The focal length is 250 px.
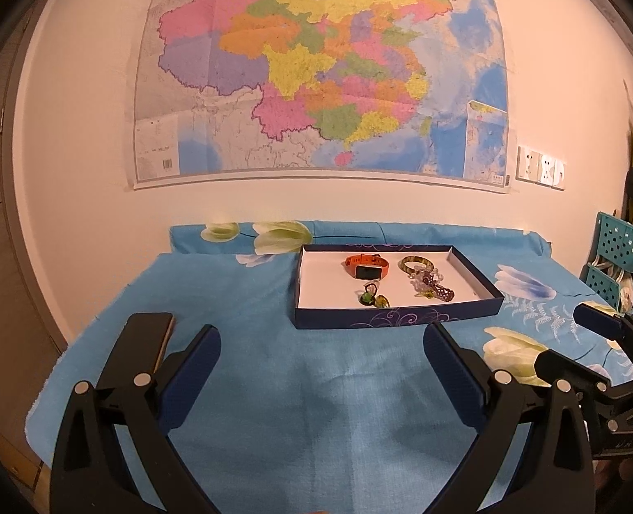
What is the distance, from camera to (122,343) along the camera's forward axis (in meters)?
0.23

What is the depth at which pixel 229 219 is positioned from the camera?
1.736 ft

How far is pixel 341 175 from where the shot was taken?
1.616ft

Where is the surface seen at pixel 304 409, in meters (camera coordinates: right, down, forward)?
(-0.011, 0.137, 0.197)

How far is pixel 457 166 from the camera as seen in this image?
18.73 inches

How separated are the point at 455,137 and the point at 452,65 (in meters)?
0.17

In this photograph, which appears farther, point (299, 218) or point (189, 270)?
point (299, 218)

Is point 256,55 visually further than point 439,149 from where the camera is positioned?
No

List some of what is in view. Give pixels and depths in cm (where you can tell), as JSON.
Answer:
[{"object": "orange watch", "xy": [367, 267], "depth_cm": 38.9}, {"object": "dark blue tray", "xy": [397, 317], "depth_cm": 29.1}, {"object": "green bangle", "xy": [416, 263]}, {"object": "purple bead bracelet", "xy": [436, 289]}, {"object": "map", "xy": [319, 83], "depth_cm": 40.9}, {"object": "teal basket rack", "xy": [615, 260]}]

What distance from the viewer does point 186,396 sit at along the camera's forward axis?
0.07m

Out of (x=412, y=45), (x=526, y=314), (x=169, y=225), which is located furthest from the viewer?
(x=169, y=225)

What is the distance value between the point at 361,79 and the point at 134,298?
1.862 feet

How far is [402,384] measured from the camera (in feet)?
0.72

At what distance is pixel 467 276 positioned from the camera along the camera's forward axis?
1.278 feet

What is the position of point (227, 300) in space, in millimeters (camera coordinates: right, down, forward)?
(-128, 62, 345)

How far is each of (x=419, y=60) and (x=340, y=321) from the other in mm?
528

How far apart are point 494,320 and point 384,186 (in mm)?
340

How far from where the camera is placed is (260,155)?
47.4 centimetres
